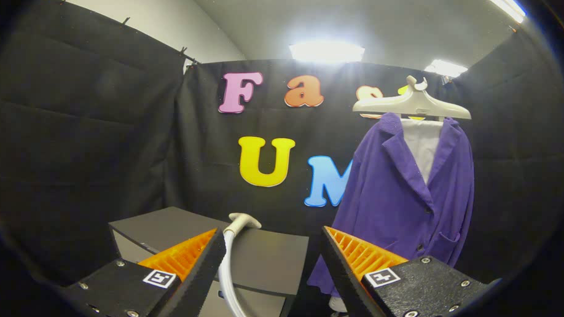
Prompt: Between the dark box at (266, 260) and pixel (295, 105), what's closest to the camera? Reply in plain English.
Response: Comparing the dark box at (266, 260) with pixel (295, 105), the nearer to the camera is the dark box at (266, 260).

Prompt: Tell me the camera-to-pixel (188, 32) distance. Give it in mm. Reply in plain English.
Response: Pixel (188, 32) lies at roughly 1328 mm from the camera.

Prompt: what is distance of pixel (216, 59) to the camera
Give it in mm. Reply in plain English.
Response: The distance from the camera to pixel (216, 59) is 1875 mm.

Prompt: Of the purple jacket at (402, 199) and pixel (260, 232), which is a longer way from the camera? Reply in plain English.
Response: Of the pair the purple jacket at (402, 199) and pixel (260, 232), the one farther out is pixel (260, 232).

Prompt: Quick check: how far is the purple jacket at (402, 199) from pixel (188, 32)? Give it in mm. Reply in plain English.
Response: The actual distance between the purple jacket at (402, 199) and pixel (188, 32) is close to 2029 mm.

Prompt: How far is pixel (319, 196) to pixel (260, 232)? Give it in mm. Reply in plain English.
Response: In the real scene, pixel (319, 196) and pixel (260, 232) are separated by 536 mm, point to point.

